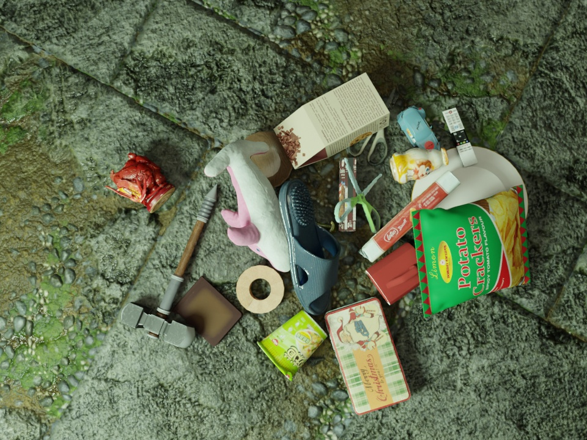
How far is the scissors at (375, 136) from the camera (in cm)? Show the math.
Edge pixels: (396, 87), (346, 152)
Actual size across the line of sight ≈ 16.3 cm
Size in pixels = √((396 - 346)² + (152 - 87)²) = 82 px
Focal length ≈ 560 px
Depth = focal length · actual size / size in pixels = 560 · 16.3 / 82 = 111.3 cm
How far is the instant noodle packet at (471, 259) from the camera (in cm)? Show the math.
Edge pixels: (416, 264), (526, 239)
Actual size across the line of sight ≈ 20.8 cm
Size in pixels = √((526 - 416)² + (264 - 239)²) = 113 px
Depth = focal length · actual size / size in pixels = 560 · 20.8 / 113 = 103.1 cm
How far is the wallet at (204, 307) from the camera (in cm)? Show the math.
Edge pixels: (186, 292), (228, 331)
Actual size across the line of sight ≈ 11.5 cm
Size in pixels = √((228 - 186)² + (331 - 292)²) = 57 px
Depth = focal length · actual size / size in pixels = 560 · 11.5 / 57 = 113.0 cm
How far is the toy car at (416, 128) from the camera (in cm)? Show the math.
Edge pixels: (409, 107), (428, 149)
Actual size across the line of sight ≈ 9.3 cm
Size in pixels = √((428 - 409)² + (149 - 107)²) = 46 px
Depth = focal length · actual size / size in pixels = 560 · 9.3 / 46 = 113.2 cm
